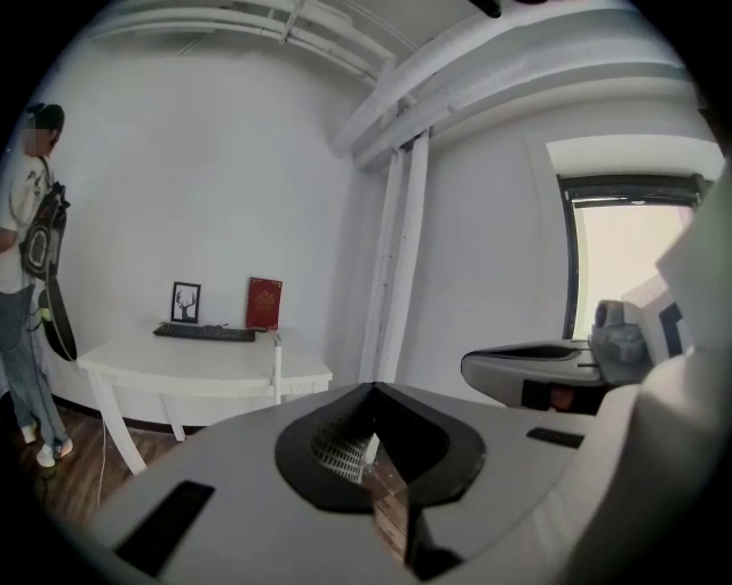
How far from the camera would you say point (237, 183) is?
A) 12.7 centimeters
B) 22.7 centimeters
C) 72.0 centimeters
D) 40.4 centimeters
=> C
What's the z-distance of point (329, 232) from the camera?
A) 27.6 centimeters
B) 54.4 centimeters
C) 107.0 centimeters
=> C
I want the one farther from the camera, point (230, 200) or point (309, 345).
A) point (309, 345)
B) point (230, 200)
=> A
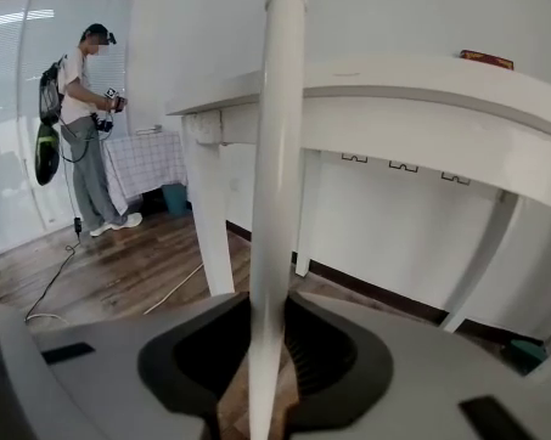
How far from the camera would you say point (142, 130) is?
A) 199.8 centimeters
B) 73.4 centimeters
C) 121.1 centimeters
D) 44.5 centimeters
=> C
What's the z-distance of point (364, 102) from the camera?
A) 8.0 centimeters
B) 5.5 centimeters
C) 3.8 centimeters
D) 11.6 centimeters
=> D
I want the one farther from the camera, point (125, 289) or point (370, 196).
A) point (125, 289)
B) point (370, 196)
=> A
